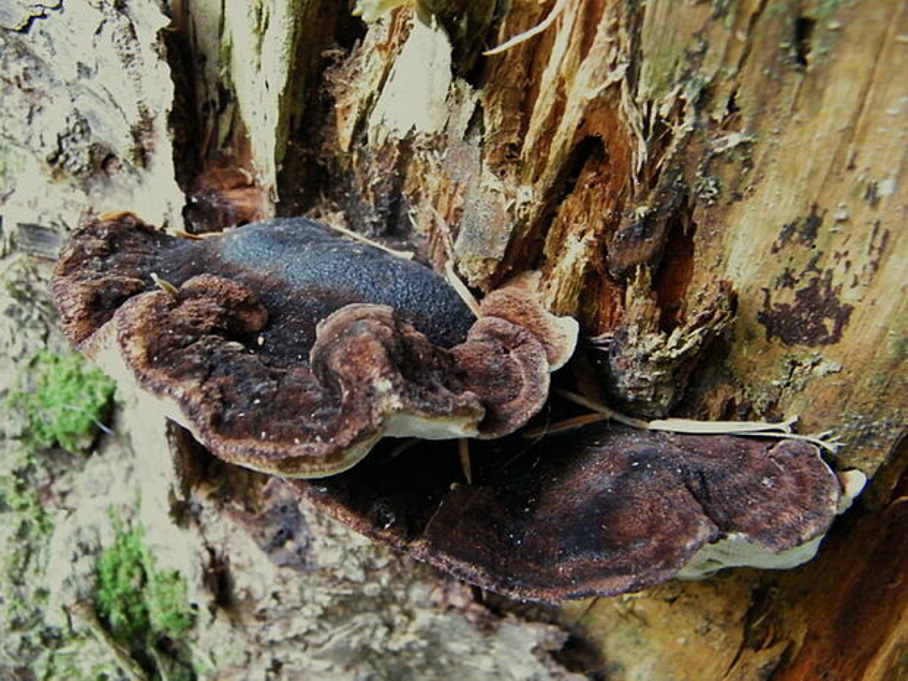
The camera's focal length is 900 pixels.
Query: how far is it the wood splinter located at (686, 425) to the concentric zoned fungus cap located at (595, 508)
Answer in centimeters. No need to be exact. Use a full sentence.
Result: The estimated distance from the concentric zoned fungus cap located at (595, 508) to the wood splinter located at (686, 425) is 3 cm.
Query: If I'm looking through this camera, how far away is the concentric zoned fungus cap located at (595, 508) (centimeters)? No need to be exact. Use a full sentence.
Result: The concentric zoned fungus cap located at (595, 508) is at a depth of 17 cm.
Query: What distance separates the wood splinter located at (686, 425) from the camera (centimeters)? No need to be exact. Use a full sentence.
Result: The wood splinter located at (686, 425) lies at roughly 19 cm from the camera.
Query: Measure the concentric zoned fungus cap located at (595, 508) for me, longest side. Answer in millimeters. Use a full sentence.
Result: The estimated length of the concentric zoned fungus cap located at (595, 508) is 103 mm.
